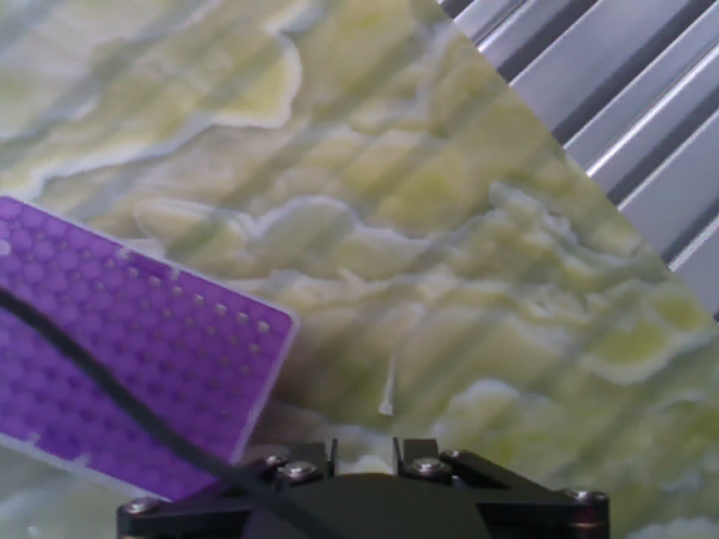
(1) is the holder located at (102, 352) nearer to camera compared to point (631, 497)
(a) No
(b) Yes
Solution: b
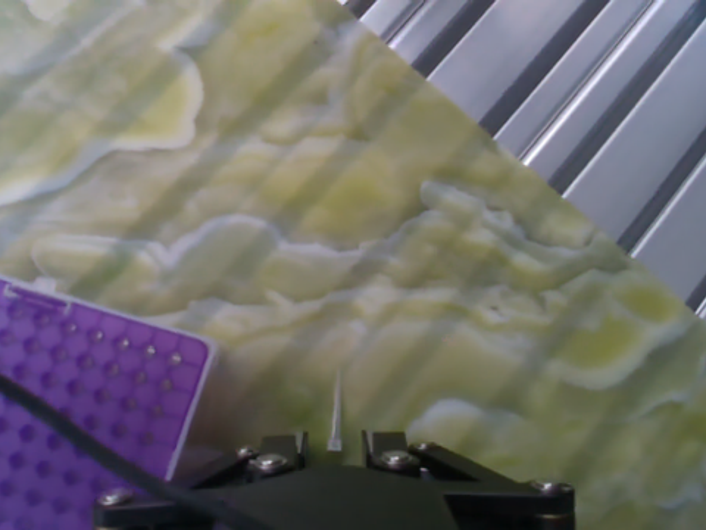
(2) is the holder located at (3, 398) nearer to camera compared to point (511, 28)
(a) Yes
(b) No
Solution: a
